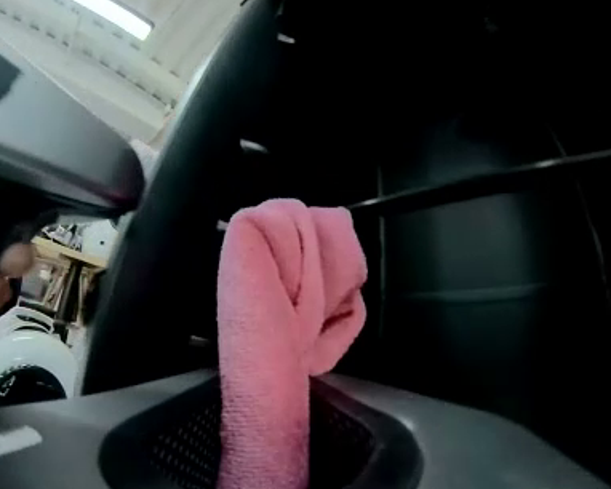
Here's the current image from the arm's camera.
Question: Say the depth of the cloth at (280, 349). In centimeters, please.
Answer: 7.5 cm

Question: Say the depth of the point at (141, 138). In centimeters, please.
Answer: 237.3 cm

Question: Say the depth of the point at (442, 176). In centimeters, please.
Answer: 33.6 cm

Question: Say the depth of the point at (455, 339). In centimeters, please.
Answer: 25.4 cm

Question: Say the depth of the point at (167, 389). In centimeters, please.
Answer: 6.1 cm

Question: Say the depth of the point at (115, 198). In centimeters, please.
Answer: 6.9 cm

